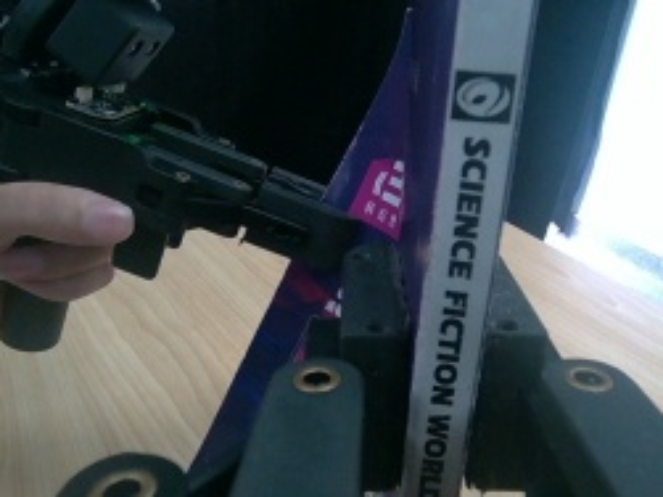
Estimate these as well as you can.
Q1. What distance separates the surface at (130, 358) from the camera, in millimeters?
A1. ~395 mm

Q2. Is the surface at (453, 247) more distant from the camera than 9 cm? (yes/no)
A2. no

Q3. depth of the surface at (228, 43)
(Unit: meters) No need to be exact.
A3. ~1.22 m

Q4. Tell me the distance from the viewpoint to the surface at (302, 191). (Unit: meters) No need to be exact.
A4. ~0.23 m

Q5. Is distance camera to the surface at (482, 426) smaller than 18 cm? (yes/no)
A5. yes

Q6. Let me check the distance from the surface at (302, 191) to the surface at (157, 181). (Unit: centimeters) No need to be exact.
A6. ~6 cm

